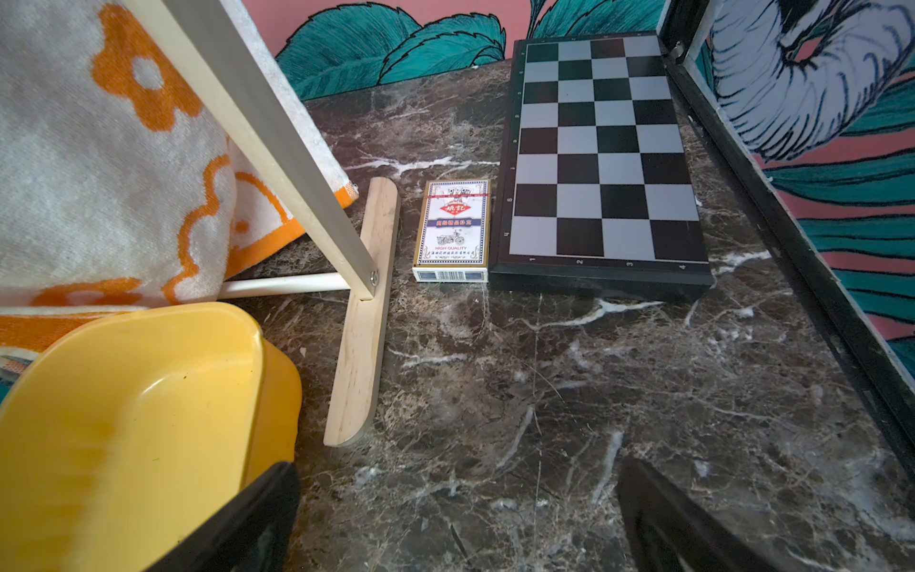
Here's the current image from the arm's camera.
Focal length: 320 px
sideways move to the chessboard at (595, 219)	Right by 102 millimetres
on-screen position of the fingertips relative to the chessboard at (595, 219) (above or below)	Below
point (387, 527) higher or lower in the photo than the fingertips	Lower
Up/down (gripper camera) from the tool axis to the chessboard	Up
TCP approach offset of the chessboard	170 millimetres
